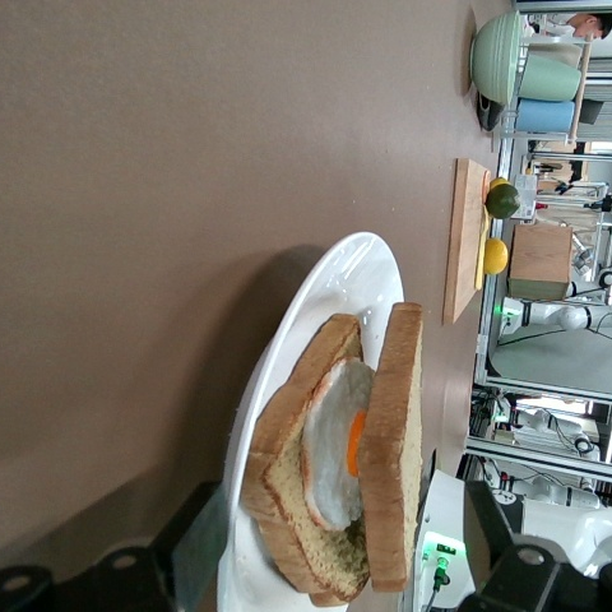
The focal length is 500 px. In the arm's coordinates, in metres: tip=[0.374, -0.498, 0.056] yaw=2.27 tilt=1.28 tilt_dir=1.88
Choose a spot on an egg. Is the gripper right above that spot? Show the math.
Egg: at (335, 440)
Spot straight below the gripper: (268, 479)
Error right in the image ≈ 0.038 m
Error up in the image ≈ -0.011 m (as if seen from straight overhead; perspective puts the point's pixel above the landing spot)
Image right, in the arm's axes = (cos(yaw), sin(yaw)) = (cos(2.27), sin(2.27)) = (-0.644, 0.765)
Image up, in the arm's axes = (-sin(yaw), cos(yaw)) = (-0.765, -0.644)
Move = error right · image right + error up · image up = 0.038 · (-0.644, 0.765) + (-0.011) · (-0.765, -0.644) = (-0.016, 0.036) m
Target = tip + move = (0.374, -0.498) + (-0.016, 0.036) = (0.358, -0.462) m
Length of the move = √((-0.016)² + 0.036²) = 0.039 m
Lined up (within 0.02 m)? 0.039 ≥ 0.02, so no
